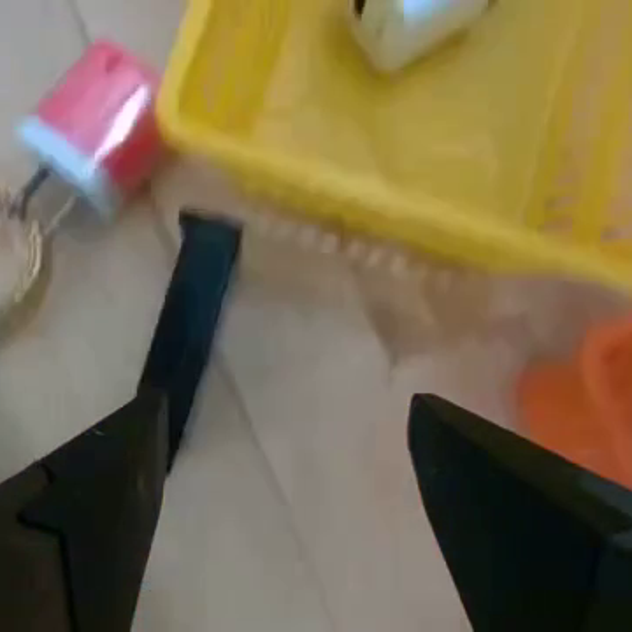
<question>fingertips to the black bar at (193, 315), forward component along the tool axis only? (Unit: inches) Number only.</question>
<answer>1.3</answer>
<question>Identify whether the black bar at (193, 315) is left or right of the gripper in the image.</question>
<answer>left</answer>
